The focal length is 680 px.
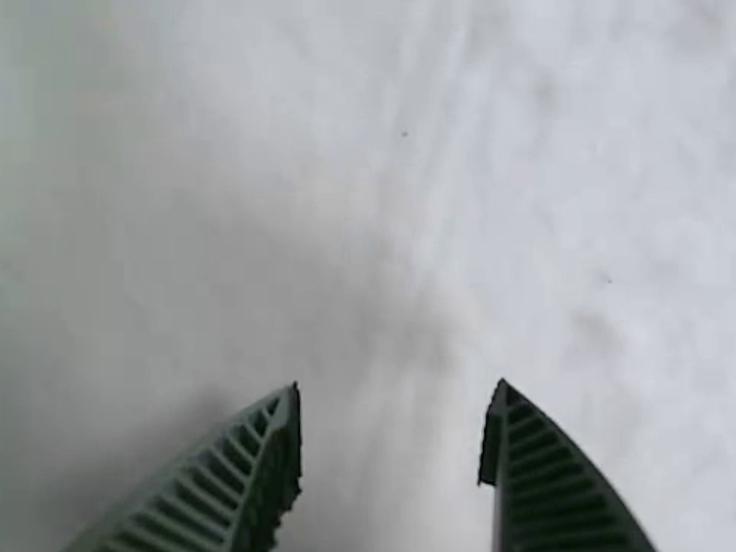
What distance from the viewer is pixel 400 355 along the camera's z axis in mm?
131

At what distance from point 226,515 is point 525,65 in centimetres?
8.7

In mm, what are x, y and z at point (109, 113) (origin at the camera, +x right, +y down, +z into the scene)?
(-48, -30, 126)

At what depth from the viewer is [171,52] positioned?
12.3 centimetres

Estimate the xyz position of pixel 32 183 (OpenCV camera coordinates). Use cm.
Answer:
(-6.5, -1.8, 13.0)

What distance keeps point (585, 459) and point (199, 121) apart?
0.09 meters

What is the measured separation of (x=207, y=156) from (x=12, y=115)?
3.9 cm

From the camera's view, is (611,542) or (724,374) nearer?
(611,542)

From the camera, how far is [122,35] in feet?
0.40

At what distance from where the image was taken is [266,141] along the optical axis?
125 millimetres

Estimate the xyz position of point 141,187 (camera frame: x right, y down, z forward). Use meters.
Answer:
(-0.043, -0.017, 0.128)

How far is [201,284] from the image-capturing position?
13.1 cm

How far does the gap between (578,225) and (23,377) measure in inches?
4.43

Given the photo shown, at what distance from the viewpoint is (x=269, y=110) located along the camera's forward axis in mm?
124

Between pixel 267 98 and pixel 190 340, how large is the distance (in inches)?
1.92

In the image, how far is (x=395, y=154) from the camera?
12.3 centimetres

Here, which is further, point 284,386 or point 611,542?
point 284,386

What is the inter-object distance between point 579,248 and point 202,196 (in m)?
0.07

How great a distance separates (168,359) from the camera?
0.441 ft

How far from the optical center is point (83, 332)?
5.31 inches
